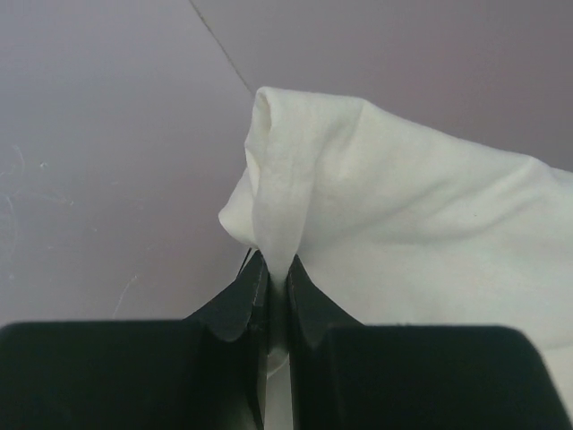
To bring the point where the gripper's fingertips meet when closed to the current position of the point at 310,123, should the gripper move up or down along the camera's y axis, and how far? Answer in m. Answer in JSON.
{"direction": "up", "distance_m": 0.055}

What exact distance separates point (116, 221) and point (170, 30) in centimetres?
15.6

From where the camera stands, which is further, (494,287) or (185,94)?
(185,94)

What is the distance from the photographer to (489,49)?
0.708 feet

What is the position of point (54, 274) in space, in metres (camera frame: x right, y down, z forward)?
(-0.158, 0.039, 0.243)

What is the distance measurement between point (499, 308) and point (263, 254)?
15.6cm

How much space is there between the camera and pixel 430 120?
0.992 ft

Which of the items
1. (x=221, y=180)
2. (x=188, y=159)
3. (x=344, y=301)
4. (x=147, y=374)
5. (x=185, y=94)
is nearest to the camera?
(x=147, y=374)

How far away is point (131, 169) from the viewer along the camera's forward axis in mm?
274

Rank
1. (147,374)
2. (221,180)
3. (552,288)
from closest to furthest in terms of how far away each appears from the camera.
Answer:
(147,374), (552,288), (221,180)

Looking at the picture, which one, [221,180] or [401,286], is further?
[221,180]

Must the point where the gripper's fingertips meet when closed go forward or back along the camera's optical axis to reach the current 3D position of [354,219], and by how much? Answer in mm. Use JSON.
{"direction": "forward", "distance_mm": 19}

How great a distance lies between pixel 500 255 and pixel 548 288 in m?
0.04

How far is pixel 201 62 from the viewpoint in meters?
0.31

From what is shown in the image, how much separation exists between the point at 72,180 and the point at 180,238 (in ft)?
0.39

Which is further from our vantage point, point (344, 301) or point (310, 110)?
point (344, 301)

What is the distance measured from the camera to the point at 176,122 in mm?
301

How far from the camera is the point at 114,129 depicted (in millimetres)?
254

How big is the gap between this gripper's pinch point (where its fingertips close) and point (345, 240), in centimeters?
4.0

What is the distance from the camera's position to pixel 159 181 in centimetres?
30.1

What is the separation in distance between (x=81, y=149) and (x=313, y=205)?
17.7cm

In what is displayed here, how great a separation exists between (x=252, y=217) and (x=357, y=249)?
62 mm

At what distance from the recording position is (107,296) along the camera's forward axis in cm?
28.5

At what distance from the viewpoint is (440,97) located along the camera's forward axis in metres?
0.27

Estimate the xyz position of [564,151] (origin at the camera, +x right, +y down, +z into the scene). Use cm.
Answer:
(21.9, -5.1, 26.6)

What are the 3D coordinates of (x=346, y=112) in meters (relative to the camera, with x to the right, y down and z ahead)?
(0.027, -0.043, 0.142)

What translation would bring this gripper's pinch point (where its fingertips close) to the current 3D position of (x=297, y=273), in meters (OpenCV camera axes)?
(0.007, 0.000, -0.035)
